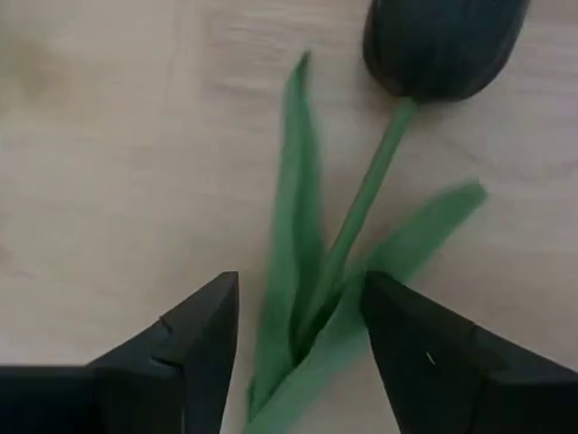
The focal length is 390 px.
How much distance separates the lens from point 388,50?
0.086 m

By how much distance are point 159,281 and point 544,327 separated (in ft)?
0.329

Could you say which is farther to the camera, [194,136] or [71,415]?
[194,136]

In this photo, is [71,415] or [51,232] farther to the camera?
[51,232]

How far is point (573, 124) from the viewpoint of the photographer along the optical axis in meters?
0.097

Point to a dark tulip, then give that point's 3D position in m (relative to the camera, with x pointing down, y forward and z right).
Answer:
[444,44], at (-0.035, 0.081, 0.032)

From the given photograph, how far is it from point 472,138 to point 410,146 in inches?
0.60

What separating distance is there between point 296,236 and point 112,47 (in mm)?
75

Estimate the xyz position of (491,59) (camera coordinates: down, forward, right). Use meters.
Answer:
(-0.033, 0.083, 0.042)

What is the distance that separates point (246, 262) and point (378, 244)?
0.035 meters

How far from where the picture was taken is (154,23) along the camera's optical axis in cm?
10.7

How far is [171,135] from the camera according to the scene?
0.107 meters

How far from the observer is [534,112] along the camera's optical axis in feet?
0.321

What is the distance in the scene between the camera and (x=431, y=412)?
0.073 meters

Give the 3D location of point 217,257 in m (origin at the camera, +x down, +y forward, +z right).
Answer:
(0.011, 0.106, -0.020)

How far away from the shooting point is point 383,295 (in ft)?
0.304

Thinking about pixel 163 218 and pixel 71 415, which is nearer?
pixel 71 415

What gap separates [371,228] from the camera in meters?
0.102
